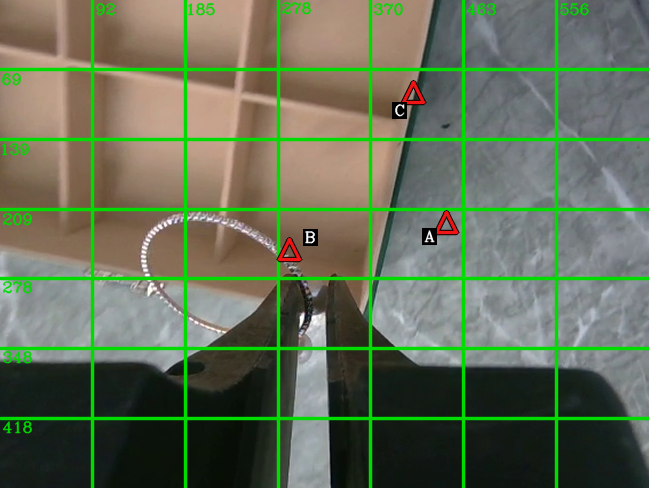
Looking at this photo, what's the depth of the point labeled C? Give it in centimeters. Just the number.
16.0
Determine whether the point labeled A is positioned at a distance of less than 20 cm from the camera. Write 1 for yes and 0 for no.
0
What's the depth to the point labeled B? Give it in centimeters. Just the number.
24.8
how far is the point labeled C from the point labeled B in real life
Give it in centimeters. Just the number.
11.7
